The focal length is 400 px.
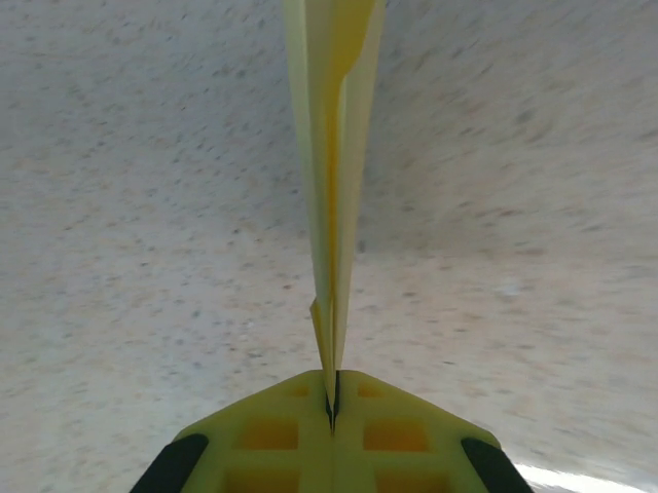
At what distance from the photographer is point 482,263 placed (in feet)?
0.544

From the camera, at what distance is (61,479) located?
0.791ft

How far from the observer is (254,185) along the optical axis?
0.648 feet

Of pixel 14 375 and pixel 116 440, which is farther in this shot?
pixel 14 375

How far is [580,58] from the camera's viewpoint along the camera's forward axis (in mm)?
153

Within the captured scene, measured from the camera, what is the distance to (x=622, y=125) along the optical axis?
150 mm

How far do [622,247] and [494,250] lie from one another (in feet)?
0.150

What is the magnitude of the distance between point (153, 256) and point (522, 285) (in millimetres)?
183

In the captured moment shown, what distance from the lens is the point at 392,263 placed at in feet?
0.582

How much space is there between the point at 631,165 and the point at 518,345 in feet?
0.265

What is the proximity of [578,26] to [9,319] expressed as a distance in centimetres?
34.3

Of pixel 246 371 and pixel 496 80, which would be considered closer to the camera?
pixel 496 80

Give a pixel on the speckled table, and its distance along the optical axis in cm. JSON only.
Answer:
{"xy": [122, 205], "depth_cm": 22.3}

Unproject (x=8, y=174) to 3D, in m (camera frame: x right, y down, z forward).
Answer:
(-0.203, -0.046, 0.251)

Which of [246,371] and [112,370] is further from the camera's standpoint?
[112,370]

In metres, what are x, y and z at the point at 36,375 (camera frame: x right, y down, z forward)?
(-0.182, 0.081, 0.247)

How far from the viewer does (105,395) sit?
0.753 ft

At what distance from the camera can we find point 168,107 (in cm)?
21.3
